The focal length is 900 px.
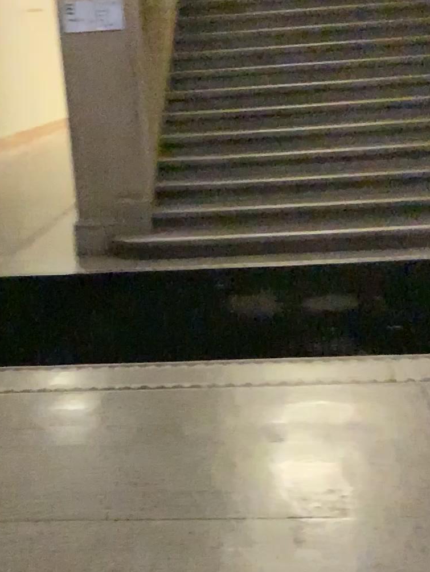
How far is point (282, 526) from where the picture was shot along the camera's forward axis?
2820 millimetres

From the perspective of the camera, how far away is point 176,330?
4.89 m

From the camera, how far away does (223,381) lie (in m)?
4.14

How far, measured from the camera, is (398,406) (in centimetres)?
371

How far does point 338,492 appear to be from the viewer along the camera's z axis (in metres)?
3.02

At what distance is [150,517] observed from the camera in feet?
9.56

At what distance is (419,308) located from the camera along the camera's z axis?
4.97 m

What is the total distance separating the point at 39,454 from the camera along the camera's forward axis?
136 inches
